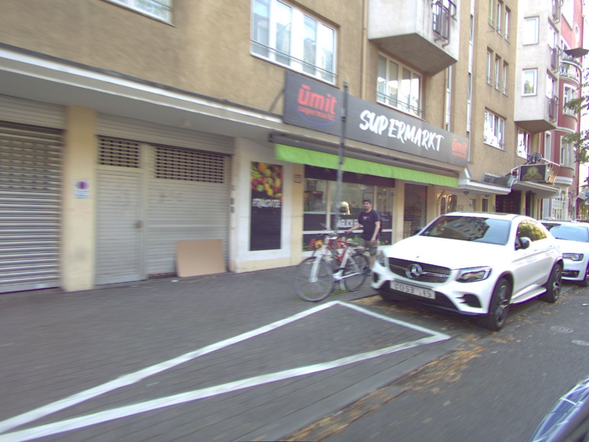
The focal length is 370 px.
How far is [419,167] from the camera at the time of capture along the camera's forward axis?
11.7m

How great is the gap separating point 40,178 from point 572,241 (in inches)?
462

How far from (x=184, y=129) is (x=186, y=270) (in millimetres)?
2824

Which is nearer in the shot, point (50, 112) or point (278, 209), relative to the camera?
point (50, 112)

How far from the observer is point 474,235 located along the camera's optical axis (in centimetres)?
723

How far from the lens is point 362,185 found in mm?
14294

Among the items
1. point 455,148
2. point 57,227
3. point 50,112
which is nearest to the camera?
point 50,112

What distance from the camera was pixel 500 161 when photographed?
62.8 feet

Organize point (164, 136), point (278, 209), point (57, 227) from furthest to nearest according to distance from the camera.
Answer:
point (278, 209), point (164, 136), point (57, 227)

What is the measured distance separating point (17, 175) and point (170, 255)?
297cm

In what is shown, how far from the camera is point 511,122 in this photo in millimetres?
20131

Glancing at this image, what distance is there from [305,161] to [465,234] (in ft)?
11.6

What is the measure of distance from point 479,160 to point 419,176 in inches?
290

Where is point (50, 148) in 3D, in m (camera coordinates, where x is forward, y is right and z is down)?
(5.98, -4.12, -1.18)

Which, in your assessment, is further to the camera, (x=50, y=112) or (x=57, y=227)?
(x=57, y=227)

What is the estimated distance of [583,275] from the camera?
8.83 meters

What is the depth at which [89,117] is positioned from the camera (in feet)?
19.8

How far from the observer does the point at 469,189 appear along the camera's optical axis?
15567mm

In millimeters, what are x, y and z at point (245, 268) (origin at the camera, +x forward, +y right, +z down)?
(8386, -1138, 1048)

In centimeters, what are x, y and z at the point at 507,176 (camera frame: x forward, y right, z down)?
(1721, 975, -195)

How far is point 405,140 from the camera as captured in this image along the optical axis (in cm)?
1044

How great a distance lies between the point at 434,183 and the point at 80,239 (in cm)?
1272

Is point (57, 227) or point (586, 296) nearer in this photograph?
point (57, 227)
